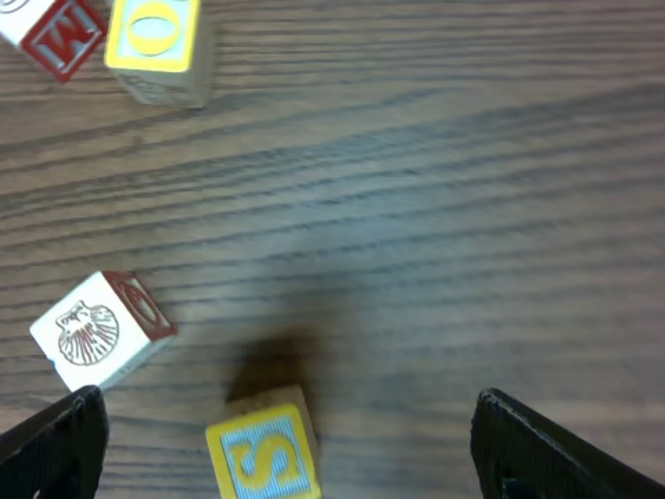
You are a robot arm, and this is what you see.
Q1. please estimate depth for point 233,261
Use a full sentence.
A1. Point 233,261 appears at a camera distance of 0.169 m.

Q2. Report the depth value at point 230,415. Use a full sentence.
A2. Looking through the camera, point 230,415 is about 0.149 m away.

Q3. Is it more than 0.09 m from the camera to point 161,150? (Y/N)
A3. Y

